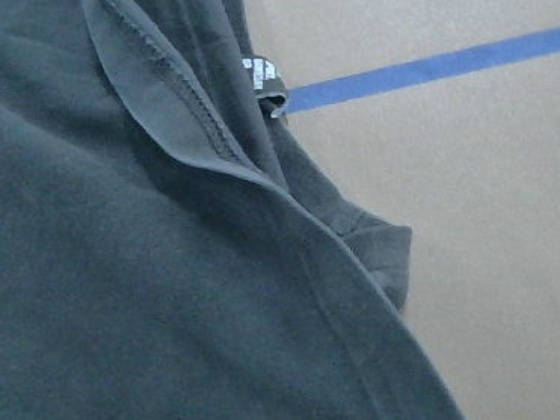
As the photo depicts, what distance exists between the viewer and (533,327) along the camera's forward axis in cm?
22.1

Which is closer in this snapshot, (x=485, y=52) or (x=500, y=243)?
(x=500, y=243)

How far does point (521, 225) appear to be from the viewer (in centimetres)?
23.3

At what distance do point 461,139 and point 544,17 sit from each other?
5.9 centimetres

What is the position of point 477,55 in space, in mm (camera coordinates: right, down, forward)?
(73, -57, 258)

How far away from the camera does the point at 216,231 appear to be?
0.722 feet

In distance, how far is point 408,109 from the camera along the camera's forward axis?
0.832ft

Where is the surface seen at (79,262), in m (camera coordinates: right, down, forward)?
(-0.065, 0.017, 0.226)

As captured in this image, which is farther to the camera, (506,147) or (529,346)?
(506,147)

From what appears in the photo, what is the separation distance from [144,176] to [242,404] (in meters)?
0.08

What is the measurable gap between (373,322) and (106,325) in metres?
0.08

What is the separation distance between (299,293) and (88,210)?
7.6cm

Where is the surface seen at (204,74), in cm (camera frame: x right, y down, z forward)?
(-2.7, -4.9, 25.1)

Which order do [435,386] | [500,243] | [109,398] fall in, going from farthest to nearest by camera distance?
[500,243], [109,398], [435,386]

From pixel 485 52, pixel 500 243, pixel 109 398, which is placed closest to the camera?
pixel 109 398

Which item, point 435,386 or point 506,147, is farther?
point 506,147

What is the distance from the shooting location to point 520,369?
0.22m

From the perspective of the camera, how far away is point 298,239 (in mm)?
207

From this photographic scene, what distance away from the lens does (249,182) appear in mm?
216

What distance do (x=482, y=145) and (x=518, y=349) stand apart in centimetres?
7.1

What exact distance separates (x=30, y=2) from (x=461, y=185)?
0.591 feet

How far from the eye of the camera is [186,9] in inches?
10.27

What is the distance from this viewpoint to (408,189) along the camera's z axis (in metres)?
0.24
